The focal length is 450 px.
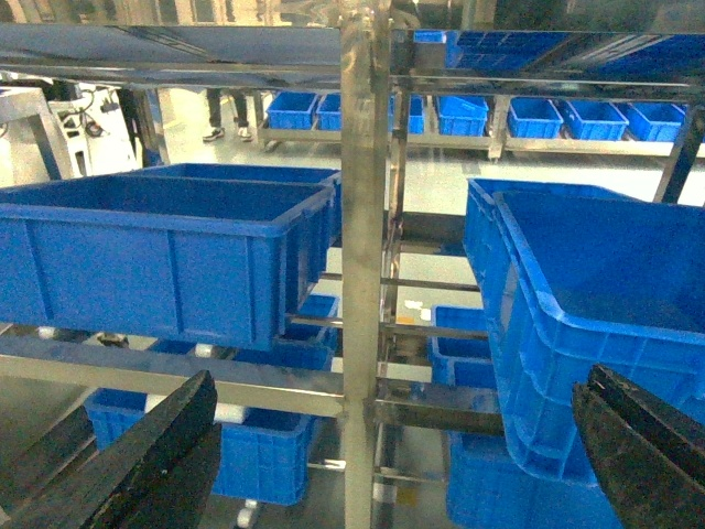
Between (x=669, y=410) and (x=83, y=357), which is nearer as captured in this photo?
(x=669, y=410)

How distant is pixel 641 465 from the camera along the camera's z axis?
0.078 meters

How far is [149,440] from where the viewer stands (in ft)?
0.253

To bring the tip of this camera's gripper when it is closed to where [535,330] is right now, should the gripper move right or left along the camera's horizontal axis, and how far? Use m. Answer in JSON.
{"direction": "right", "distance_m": 0.141}

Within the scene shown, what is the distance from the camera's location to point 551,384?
36.5 centimetres

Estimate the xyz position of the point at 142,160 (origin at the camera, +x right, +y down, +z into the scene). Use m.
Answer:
(-0.568, -0.302, 1.140)

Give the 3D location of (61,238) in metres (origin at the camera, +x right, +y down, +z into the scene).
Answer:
(-0.383, -0.049, 0.560)

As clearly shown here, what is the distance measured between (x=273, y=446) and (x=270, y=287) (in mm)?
377

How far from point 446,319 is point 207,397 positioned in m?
1.217

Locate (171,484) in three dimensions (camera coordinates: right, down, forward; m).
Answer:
(-0.036, 0.039, 0.083)

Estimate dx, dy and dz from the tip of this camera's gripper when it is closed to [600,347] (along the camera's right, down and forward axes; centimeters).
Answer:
(17.1, 3.1, 23.3)

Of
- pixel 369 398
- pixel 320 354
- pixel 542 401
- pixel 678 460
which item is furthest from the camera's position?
pixel 320 354

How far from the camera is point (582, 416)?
11.4cm

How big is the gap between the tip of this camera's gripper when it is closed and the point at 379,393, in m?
0.443

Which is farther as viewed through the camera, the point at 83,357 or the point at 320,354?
the point at 320,354

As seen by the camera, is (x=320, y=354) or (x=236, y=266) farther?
(x=320, y=354)

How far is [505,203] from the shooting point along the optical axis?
2.174 feet

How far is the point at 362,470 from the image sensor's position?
587 mm

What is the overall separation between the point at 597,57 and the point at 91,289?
676 mm

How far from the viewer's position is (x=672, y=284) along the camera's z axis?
0.723m

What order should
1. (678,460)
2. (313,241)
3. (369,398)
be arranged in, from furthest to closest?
1. (313,241)
2. (369,398)
3. (678,460)

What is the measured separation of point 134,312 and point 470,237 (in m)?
0.624

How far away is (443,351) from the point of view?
1.148 meters

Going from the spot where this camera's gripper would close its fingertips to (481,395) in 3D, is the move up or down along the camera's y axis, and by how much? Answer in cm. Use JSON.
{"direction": "down", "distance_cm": 11.9}

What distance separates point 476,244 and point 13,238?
0.706 metres

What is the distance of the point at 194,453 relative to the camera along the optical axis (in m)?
0.090

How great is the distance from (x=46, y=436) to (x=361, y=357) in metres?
0.820
